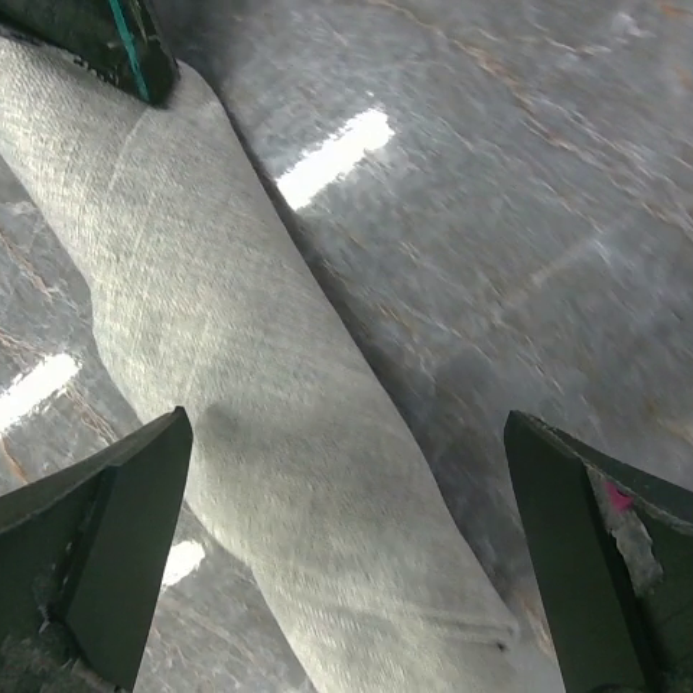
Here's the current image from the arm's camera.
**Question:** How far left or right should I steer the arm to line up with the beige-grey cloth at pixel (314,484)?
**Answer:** 0.9 centimetres left

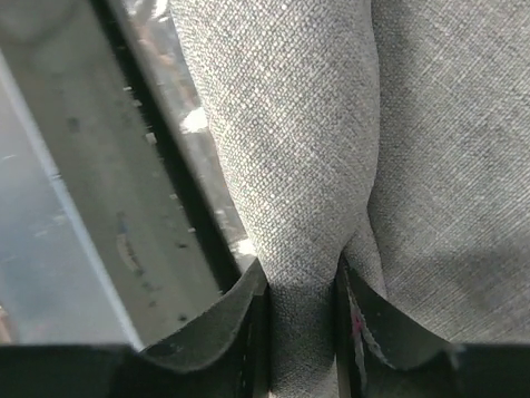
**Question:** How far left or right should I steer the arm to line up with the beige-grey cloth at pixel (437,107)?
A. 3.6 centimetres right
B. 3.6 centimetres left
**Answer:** A

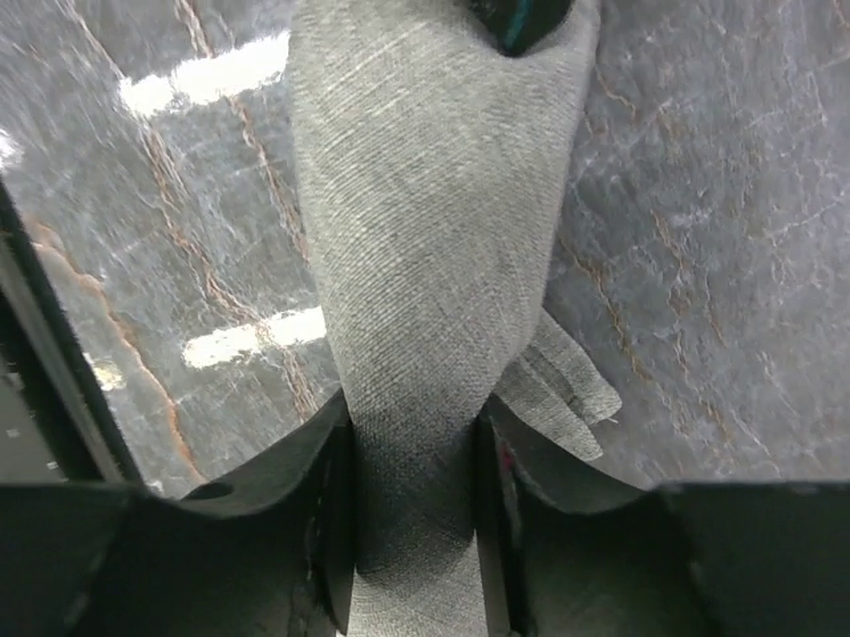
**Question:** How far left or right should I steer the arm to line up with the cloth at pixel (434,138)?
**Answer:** 0.4 centimetres right

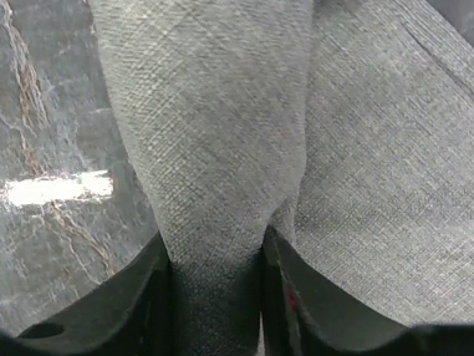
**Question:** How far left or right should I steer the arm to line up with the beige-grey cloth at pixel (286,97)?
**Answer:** 1.7 centimetres right

